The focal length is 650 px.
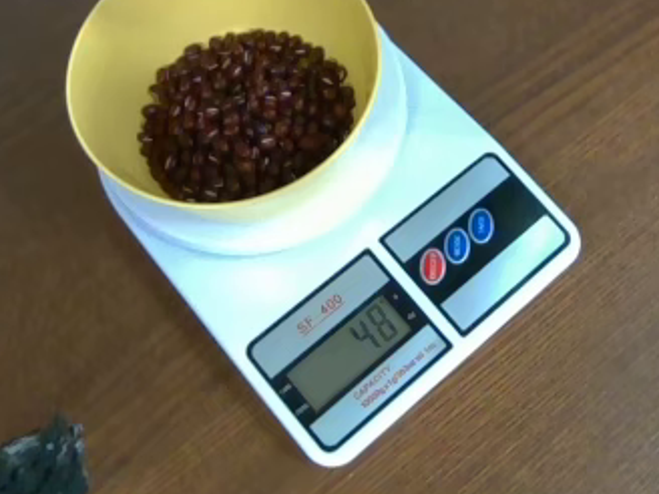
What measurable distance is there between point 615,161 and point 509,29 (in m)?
0.09

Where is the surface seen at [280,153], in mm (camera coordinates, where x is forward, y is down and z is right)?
(275, -39, -20)

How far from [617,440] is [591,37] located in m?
0.21

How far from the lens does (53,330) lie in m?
0.31

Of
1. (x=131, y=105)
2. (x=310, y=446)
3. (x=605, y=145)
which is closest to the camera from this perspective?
(x=310, y=446)

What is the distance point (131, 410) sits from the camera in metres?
0.29

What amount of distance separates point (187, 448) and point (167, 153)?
0.13 meters

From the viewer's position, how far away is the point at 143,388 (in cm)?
29.7

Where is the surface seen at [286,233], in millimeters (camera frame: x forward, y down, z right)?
(276, -6, -17)

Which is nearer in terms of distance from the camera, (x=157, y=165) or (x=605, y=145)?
(x=157, y=165)

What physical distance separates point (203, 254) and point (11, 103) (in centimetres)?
15.4

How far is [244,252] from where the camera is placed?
0.925 feet

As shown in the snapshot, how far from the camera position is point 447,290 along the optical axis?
279mm

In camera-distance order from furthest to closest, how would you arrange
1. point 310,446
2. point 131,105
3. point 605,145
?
point 605,145 → point 131,105 → point 310,446

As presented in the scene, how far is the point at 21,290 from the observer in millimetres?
321

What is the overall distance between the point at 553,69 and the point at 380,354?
0.18 metres

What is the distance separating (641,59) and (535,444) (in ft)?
0.68

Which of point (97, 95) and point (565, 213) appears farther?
point (565, 213)

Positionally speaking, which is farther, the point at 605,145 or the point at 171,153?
the point at 605,145

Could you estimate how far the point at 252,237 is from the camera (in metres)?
0.28

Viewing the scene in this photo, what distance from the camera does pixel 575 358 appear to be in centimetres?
28.1

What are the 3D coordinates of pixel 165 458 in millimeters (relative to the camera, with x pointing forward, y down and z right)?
(286, 90, -69)

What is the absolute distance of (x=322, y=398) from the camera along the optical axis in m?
0.27
